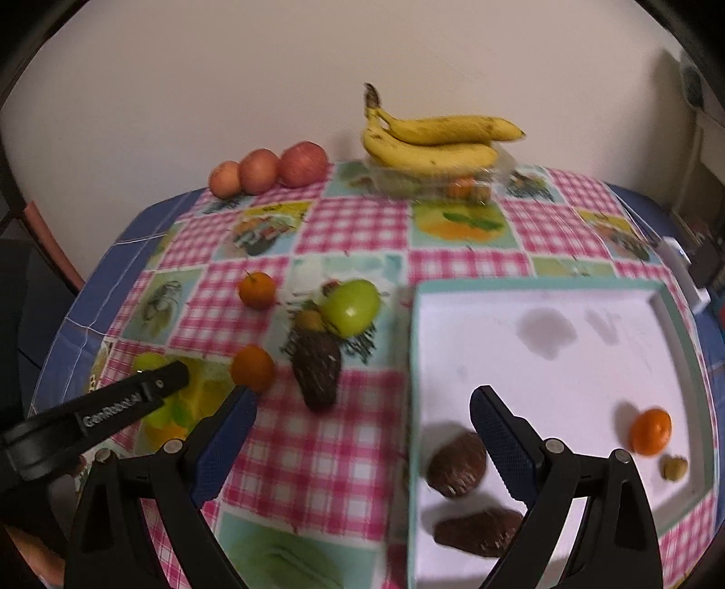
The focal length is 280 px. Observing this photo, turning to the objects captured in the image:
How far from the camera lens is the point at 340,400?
0.193 meters

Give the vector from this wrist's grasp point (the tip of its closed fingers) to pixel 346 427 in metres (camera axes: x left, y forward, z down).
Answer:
(0.011, 0.051, 0.043)

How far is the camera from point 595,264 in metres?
0.216

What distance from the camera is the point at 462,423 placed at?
16.6 cm

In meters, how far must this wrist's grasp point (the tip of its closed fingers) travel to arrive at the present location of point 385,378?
0.072

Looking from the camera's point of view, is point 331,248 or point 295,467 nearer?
point 295,467

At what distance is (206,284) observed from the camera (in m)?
0.292

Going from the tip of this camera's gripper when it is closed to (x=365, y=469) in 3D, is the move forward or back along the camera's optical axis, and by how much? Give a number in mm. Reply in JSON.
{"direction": "forward", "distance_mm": 31}

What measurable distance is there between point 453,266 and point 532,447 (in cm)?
20.0

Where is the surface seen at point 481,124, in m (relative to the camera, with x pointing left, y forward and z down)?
(-0.147, 0.260, -0.228)

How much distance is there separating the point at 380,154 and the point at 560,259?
225mm

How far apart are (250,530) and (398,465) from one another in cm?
11.6

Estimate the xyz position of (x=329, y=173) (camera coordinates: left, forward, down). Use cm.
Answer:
(5.2, 41.1, -22.4)

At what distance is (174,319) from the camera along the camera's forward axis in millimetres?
267

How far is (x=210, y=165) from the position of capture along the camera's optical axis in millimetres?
460

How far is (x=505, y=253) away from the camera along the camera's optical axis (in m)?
0.242

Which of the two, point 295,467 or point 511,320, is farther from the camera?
point 511,320

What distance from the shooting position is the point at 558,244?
9.41 inches

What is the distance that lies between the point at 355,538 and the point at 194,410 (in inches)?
6.54

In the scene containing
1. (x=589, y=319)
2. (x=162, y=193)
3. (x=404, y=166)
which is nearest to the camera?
(x=589, y=319)

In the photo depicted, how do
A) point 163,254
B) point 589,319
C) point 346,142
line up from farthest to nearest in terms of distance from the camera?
1. point 346,142
2. point 163,254
3. point 589,319

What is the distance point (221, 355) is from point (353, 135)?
1.291 ft

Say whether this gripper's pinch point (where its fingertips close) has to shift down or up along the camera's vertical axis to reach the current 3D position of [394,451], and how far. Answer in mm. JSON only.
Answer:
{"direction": "down", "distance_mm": 55}

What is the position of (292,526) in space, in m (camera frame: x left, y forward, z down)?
(0.046, 0.139, 0.142)

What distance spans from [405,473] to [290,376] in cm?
11.3

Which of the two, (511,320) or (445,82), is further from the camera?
(445,82)

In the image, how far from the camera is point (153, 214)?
0.494 meters
